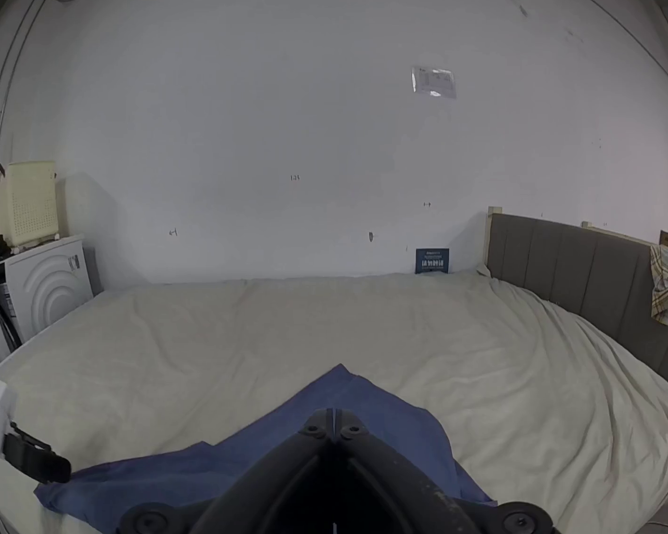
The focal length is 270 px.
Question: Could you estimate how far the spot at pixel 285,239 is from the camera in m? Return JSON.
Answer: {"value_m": 1.23}

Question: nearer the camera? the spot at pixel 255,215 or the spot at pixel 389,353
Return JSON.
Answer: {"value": "spot at pixel 389,353"}

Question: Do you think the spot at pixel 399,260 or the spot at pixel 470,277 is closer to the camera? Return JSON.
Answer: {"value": "spot at pixel 470,277"}

